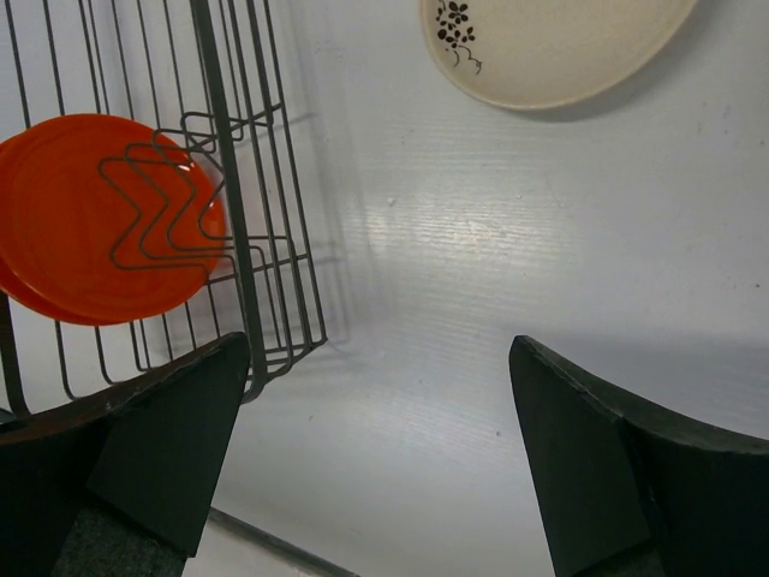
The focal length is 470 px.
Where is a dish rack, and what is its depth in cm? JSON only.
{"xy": [183, 66], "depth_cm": 40.1}
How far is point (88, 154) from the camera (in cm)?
33.6
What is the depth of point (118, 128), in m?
0.346
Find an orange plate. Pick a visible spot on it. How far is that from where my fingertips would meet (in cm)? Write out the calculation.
Where the fingertips would meet: at (370, 353), depth ~ 14.9 cm
Orange plate: at (78, 215), depth ~ 33.3 cm
Forward = object depth - fingertip depth = 33.3 - 14.9 = 18.4 cm
Right of the fingertips ~ -21.6 cm
Down from the fingertips ~ -7.5 cm
Total distance = sqrt(forward**2 + right**2 + down**2) = sqrt(18.4**2 + (-21.6)**2 + (-7.5)**2) = 29.3 cm
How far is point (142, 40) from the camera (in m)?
0.424
